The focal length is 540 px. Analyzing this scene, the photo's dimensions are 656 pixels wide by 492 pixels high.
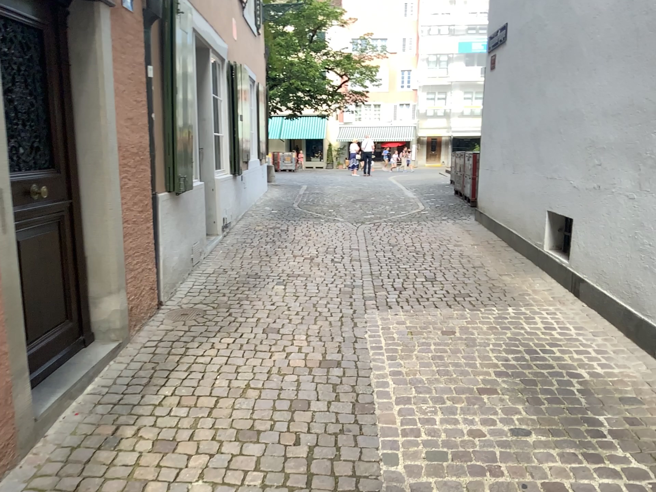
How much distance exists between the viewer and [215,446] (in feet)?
7.97

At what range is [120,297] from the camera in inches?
137

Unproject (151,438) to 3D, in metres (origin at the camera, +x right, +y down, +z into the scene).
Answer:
(-0.78, 0.87, 2.47)

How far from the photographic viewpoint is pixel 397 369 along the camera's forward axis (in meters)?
3.20

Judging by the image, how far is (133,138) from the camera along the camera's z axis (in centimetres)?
360

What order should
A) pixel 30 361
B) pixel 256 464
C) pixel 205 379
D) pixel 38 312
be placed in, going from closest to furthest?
pixel 256 464
pixel 30 361
pixel 38 312
pixel 205 379

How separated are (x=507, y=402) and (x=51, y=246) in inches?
99.4

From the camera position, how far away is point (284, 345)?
3.53m

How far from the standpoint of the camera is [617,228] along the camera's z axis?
3.76 meters

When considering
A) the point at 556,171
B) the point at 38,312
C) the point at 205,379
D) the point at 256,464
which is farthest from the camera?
the point at 556,171

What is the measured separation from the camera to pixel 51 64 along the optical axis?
2.91 meters

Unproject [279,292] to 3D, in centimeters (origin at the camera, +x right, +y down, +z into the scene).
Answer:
(-37, 39, 465)

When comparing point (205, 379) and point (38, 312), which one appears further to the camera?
point (205, 379)

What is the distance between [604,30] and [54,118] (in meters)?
3.78

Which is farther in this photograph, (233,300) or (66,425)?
(233,300)

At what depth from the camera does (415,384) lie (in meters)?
3.01

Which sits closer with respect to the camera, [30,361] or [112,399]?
[30,361]

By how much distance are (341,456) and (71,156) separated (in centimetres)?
220

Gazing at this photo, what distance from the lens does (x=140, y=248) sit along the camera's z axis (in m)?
3.76

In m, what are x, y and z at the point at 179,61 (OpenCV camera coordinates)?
(-1.18, -1.53, 4.49)

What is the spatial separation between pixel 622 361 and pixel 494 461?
1.41m

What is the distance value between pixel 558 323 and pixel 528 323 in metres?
0.21

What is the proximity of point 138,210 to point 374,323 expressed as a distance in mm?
1828
